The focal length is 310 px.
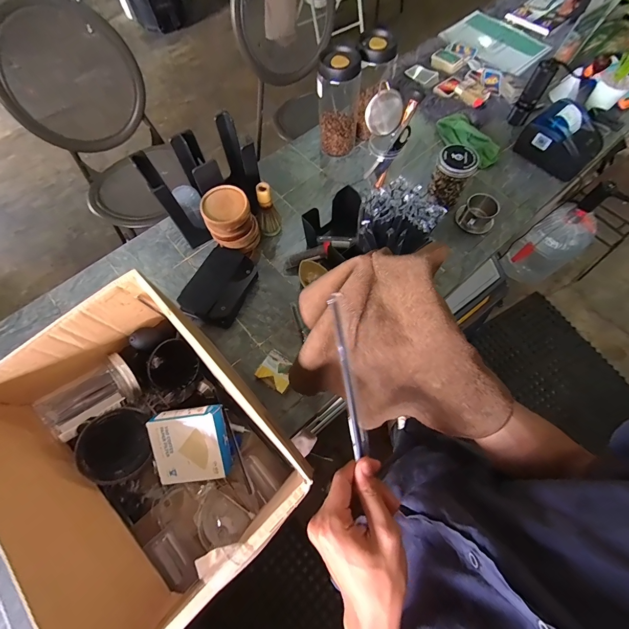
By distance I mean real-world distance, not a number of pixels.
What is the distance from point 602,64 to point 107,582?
4.864ft

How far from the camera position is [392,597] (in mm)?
258

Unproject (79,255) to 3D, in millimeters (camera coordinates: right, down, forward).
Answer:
(-1711, -429, 2274)

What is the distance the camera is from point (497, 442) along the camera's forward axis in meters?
0.387

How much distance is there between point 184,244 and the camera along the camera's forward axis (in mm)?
803

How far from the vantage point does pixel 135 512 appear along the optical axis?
55.4cm

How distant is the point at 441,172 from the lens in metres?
0.745

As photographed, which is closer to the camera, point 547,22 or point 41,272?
point 547,22

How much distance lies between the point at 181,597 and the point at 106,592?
3.94 inches

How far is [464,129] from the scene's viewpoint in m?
0.906

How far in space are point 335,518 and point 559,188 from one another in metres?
1.048

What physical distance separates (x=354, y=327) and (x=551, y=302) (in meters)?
1.956

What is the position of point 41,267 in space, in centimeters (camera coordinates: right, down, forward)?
(-178.4, -30.5, 204.4)

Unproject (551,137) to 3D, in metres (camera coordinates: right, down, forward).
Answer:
(0.624, -0.465, 0.824)

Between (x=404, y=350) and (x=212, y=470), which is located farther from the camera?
(x=212, y=470)

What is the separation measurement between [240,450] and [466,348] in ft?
1.385

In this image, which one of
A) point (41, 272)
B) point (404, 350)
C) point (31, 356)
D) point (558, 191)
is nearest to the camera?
point (404, 350)

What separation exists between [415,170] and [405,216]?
452mm

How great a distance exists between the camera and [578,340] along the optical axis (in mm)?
1734

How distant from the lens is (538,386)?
1.622 m

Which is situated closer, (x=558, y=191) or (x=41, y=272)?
(x=558, y=191)

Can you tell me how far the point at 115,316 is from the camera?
1.674 feet

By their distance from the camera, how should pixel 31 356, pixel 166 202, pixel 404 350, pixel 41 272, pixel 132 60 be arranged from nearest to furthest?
pixel 404 350
pixel 31 356
pixel 166 202
pixel 132 60
pixel 41 272
